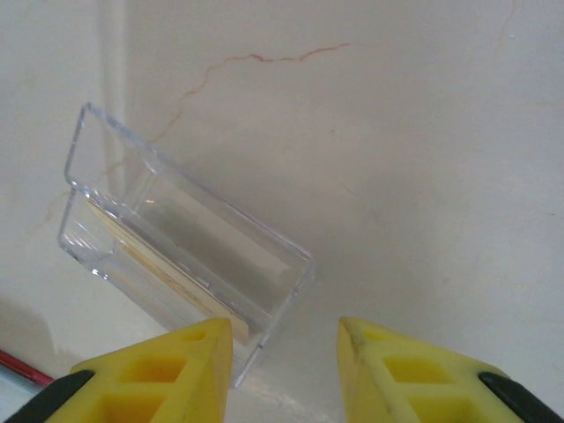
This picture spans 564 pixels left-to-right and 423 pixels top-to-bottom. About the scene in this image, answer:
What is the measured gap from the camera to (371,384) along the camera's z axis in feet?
0.203

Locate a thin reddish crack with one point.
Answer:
(264, 58)

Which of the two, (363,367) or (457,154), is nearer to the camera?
(363,367)

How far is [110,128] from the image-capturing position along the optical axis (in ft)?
0.647

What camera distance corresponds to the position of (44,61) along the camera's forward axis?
0.685 ft

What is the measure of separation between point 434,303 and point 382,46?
0.387 ft

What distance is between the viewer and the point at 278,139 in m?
0.170

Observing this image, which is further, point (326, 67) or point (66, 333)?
point (66, 333)

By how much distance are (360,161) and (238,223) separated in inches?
2.66

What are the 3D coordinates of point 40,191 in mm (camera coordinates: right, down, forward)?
(-149, -12, 213)

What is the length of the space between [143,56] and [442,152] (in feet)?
0.536

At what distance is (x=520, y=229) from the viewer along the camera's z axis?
14.3 centimetres

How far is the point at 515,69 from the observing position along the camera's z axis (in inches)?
5.59

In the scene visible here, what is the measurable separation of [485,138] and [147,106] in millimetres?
168

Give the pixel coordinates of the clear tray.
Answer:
(189, 256)

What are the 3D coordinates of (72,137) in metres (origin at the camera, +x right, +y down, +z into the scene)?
(-0.124, -0.044, 0.205)

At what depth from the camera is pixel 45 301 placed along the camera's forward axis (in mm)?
215

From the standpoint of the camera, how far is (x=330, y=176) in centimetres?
16.4

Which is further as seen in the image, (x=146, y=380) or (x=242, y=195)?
(x=242, y=195)
